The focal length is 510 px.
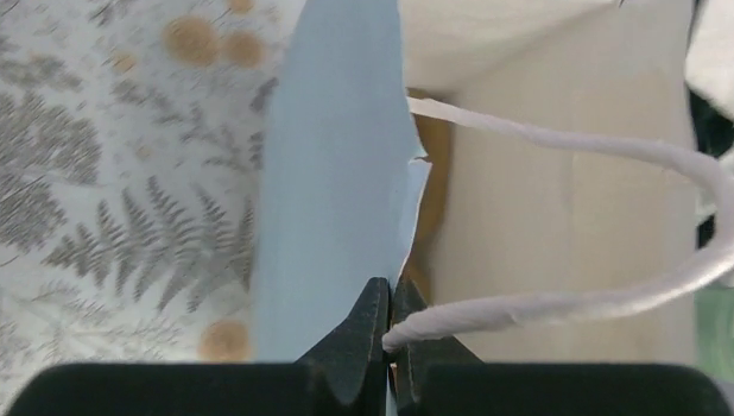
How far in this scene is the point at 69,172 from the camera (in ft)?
1.195

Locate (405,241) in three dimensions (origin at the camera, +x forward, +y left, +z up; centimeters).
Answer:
(13.9, -1.1, -0.9)

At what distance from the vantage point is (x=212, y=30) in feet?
1.368

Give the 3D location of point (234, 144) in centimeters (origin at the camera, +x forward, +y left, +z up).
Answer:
(42.1, 10.6, 5.1)

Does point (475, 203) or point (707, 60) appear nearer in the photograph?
point (475, 203)

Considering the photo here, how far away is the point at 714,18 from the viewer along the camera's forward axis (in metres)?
0.429

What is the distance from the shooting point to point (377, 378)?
7.6 centimetres

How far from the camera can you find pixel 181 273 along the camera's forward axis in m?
0.396

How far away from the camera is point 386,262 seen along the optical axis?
0.470 feet

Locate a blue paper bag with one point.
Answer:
(324,165)

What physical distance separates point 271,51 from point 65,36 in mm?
147

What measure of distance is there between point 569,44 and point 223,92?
0.289 m

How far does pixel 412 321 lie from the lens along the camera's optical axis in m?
0.103

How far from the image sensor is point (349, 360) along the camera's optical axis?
0.085 meters

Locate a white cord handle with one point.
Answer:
(561, 302)

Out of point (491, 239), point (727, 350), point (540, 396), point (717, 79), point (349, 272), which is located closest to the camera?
point (540, 396)

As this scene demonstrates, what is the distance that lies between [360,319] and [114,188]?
326 mm

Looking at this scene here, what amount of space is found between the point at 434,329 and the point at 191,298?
0.337 m

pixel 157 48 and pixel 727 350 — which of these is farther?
pixel 727 350
